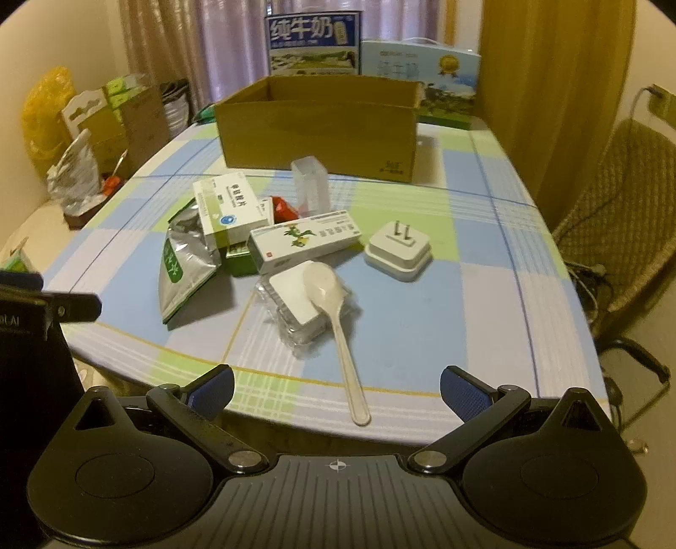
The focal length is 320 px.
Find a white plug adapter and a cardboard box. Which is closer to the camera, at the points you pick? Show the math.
White plug adapter: at (400, 250), depth ≈ 33.3 cm
Cardboard box: at (355, 124), depth ≈ 42.2 cm
Comparison: 33.3 < 42.2
Answer: white plug adapter
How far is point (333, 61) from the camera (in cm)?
59.0
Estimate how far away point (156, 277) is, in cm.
35.0
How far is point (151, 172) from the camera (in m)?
0.553
